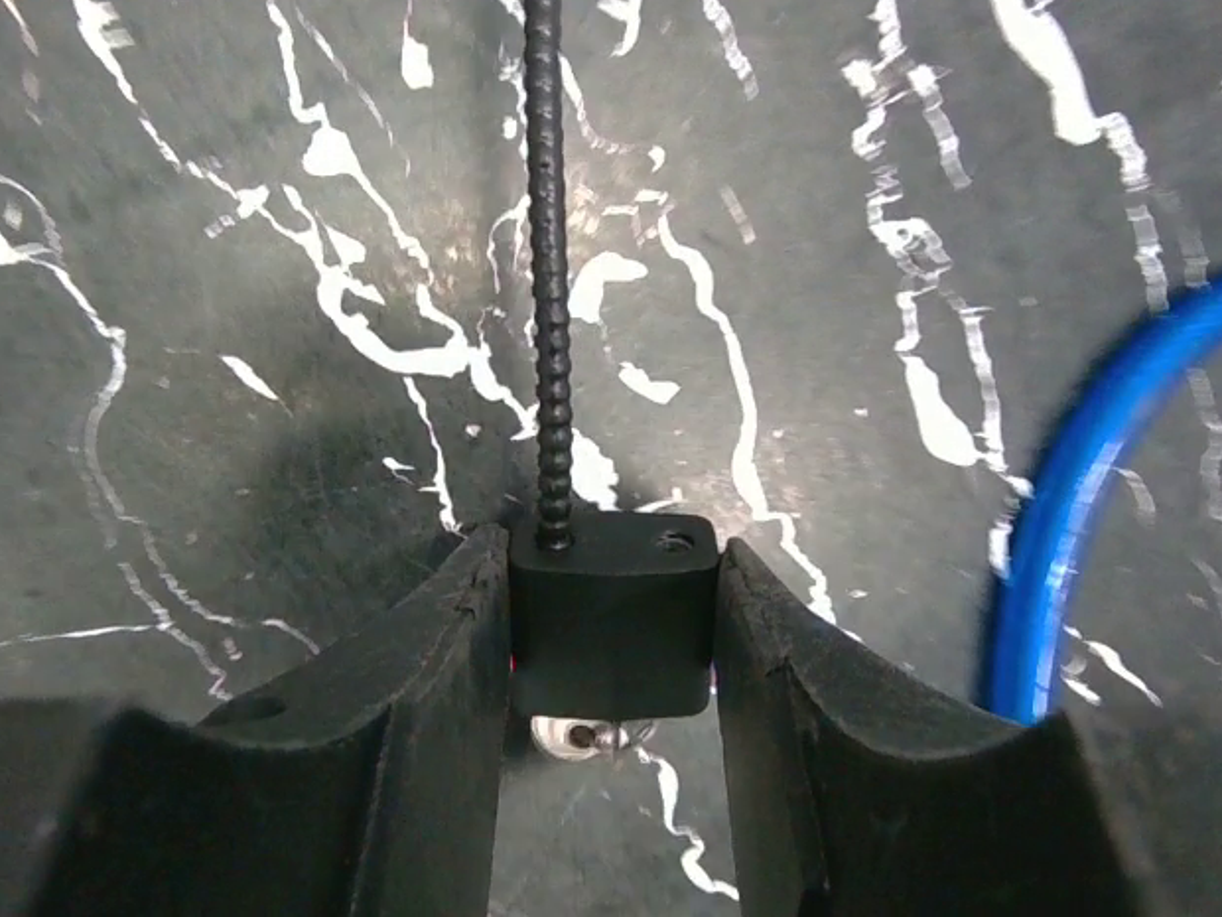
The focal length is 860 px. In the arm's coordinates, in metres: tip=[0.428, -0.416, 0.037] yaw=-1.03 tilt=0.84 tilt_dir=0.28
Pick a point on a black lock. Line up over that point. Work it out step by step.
Black lock: at (610, 596)
Where the gripper would land: (613, 553)
Offset right in the picture ≈ -0.005 m
Offset up in the picture ≈ -0.003 m
Picture right, in the arm's axes = (cos(yaw), sin(yaw)) = (cos(-1.03), sin(-1.03)) = (0.515, -0.857)
Picture up, in the arm's axes = (-sin(yaw), cos(yaw)) = (0.857, 0.515)
Move = offset right * picture right + offset up * picture up = -0.005 * (0.515, -0.857) + (-0.003) * (0.857, 0.515) = (-0.005, 0.003) m
Goal = tip + move = (0.428, -0.416) + (-0.005, 0.003) = (0.423, -0.413) m
Length of the move = sqrt((-0.005)^2 + 0.003^2) = 0.006 m
Lined up already (within 0.02 m)? 0.006 < 0.02, so yes
